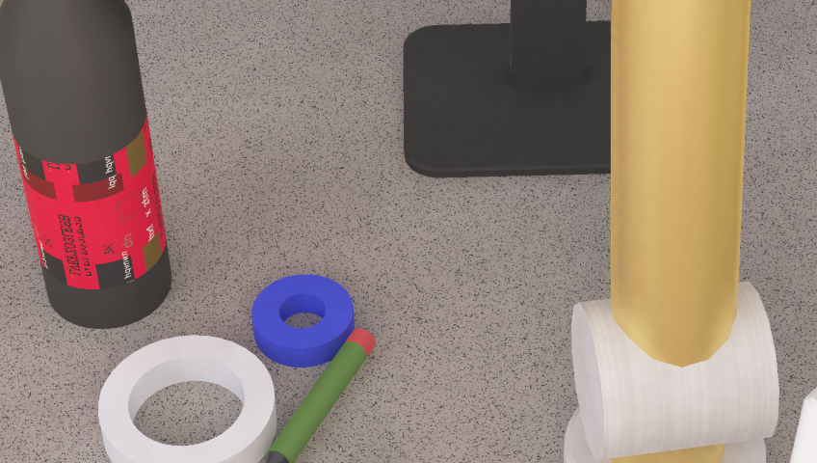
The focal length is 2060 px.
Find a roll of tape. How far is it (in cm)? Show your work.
Location: (185, 367)
Opposite edges: (99, 399), (275, 399)
Size in pixels = 275 − 99 = 176 px
True size ≈ 11.5 cm
Depth = focal length × true size / size in pixels = 2060 × 11.5 / 176 = 134.6 cm
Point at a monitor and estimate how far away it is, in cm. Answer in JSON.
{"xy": [510, 95], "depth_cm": 156.6}
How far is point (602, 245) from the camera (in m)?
1.463
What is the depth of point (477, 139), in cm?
153.1
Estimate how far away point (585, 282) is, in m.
1.438
